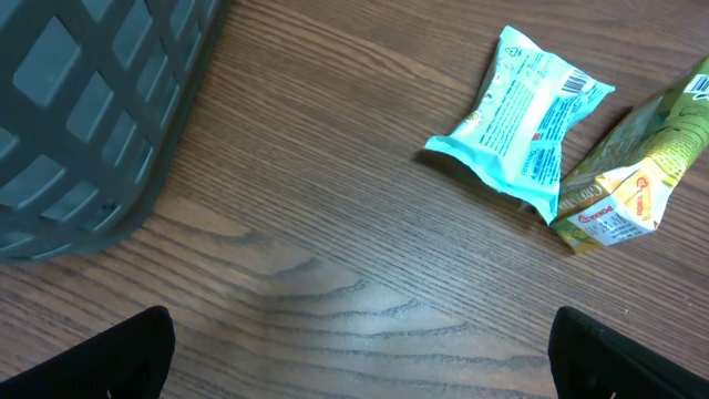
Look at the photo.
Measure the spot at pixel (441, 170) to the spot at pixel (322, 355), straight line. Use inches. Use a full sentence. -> The actual distance between the spot at pixel (441, 170) and the spot at pixel (322, 355) is close to 5.3 inches.
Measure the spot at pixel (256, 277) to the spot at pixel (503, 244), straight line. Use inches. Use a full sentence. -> The actual distance between the spot at pixel (256, 277) and the spot at pixel (503, 244) is close to 5.9 inches.
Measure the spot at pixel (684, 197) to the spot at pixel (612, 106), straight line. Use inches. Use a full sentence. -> The actual distance between the spot at pixel (684, 197) and the spot at pixel (612, 106) is close to 3.1 inches.
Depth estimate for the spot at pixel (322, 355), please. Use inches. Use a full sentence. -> The estimated depth of the spot at pixel (322, 355) from the camera is 7.5 inches.
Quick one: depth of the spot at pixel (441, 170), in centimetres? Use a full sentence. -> Along the camera's viewing axis, the spot at pixel (441, 170) is 23.6 centimetres out.
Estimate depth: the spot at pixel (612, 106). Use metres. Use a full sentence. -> The spot at pixel (612, 106) sits 0.268 metres from the camera.
